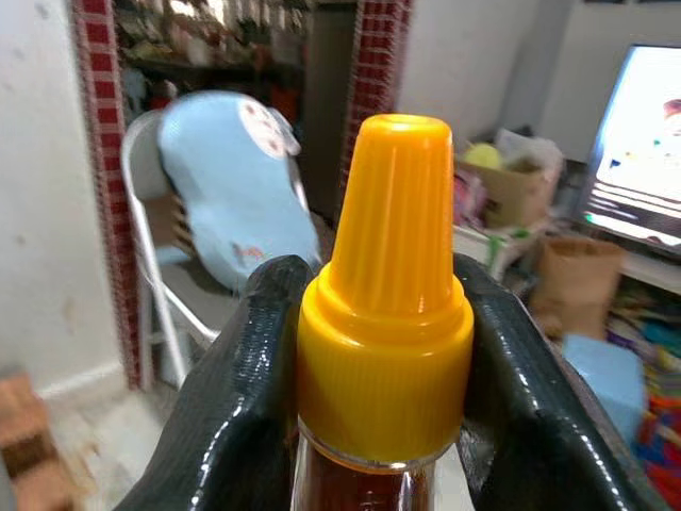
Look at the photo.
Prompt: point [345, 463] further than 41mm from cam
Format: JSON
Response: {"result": true}

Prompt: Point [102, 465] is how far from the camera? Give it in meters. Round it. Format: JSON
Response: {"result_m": 0.99}

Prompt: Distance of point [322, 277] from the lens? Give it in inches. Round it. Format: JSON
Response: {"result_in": 3}

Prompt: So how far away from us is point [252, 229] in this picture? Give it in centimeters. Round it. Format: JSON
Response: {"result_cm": 93}

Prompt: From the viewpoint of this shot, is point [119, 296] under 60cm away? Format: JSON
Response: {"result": false}

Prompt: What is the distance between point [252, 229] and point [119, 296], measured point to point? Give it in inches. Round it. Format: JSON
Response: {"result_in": 16}

